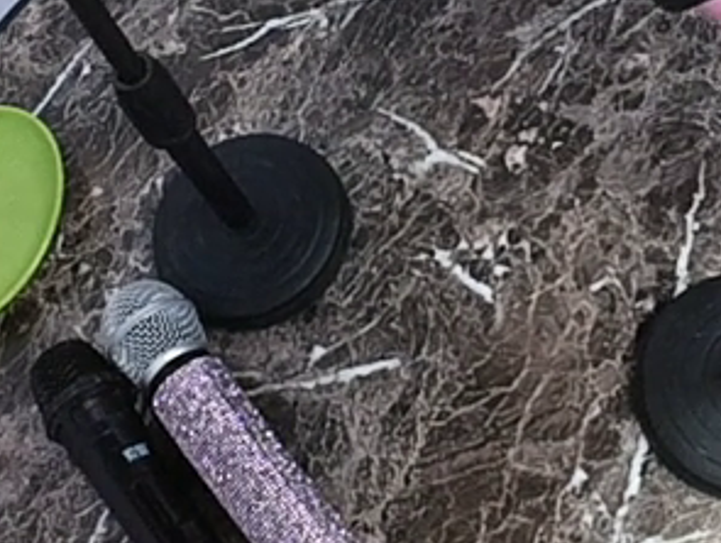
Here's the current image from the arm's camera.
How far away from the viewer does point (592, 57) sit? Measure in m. 0.443
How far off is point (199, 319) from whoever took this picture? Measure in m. 0.413
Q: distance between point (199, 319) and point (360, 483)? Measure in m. 0.112
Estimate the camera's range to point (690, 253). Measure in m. 0.391
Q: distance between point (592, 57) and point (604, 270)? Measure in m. 0.127
